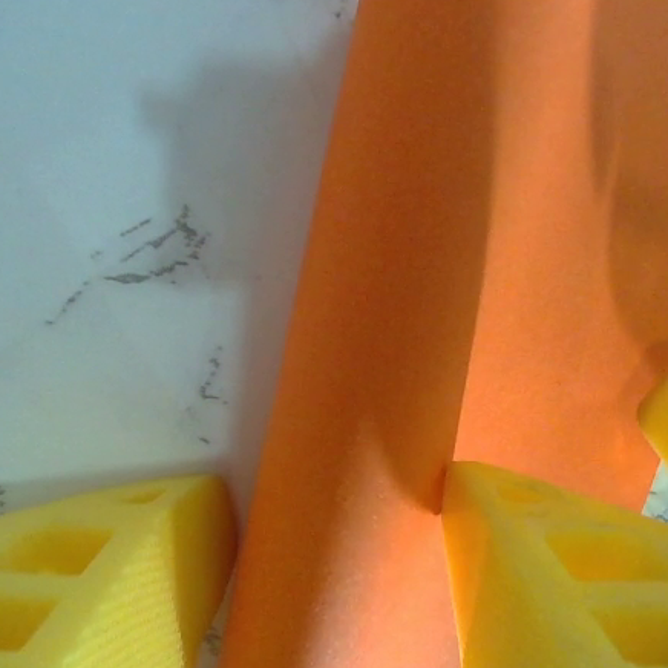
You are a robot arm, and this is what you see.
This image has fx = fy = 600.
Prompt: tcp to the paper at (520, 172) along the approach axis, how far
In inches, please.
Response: 0.7 in

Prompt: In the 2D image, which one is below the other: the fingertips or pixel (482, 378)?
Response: The fingertips

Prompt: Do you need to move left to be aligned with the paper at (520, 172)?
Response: No

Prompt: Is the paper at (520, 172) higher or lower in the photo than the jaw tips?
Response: Higher

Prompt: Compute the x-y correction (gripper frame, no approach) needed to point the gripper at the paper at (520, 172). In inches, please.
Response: 1.1 in to the right, then 1.8 in up

